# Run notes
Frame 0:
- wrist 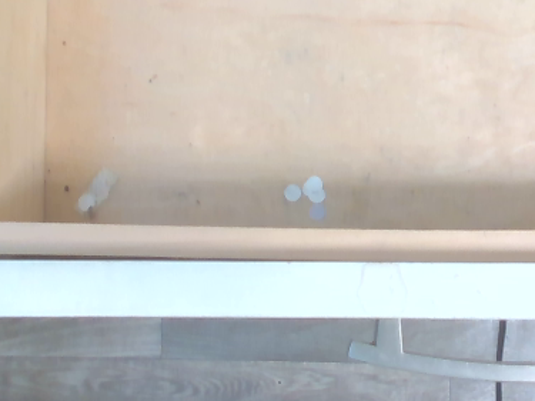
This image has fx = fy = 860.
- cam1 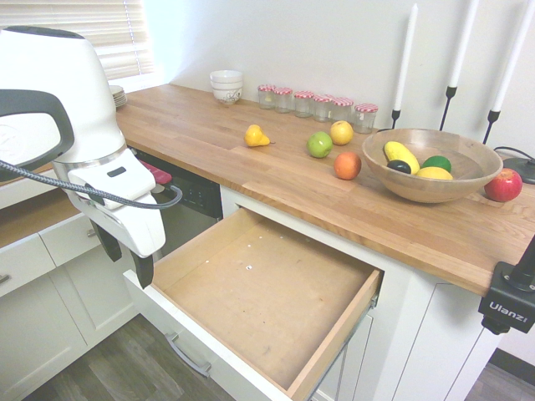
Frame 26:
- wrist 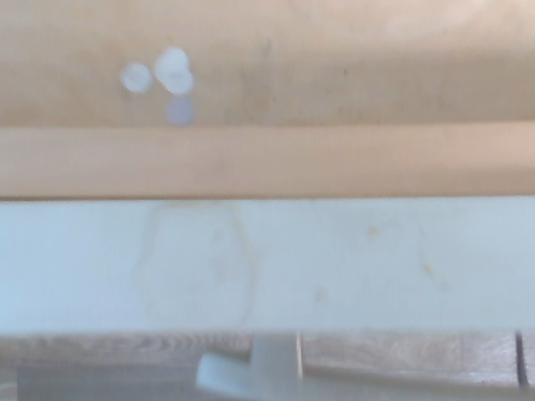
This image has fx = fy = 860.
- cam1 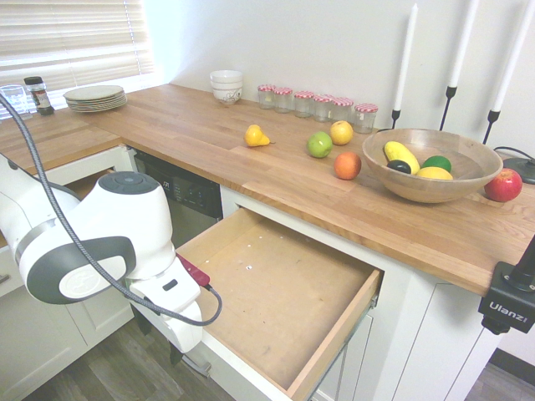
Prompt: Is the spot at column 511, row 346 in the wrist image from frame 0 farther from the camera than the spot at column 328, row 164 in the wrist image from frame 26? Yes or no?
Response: Yes.

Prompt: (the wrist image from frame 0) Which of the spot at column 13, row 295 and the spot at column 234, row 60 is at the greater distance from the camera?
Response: The spot at column 234, row 60.

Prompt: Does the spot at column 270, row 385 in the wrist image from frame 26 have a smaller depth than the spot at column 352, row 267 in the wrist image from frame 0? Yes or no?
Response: Yes.

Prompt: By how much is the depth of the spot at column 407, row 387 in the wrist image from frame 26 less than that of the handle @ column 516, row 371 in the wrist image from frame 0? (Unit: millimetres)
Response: 166 mm.

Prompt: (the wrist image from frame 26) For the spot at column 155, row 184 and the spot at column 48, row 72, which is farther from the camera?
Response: The spot at column 48, row 72.

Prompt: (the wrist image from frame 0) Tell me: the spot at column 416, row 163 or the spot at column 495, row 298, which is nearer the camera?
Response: The spot at column 495, row 298.

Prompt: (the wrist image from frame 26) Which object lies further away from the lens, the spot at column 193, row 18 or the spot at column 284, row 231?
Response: The spot at column 193, row 18.

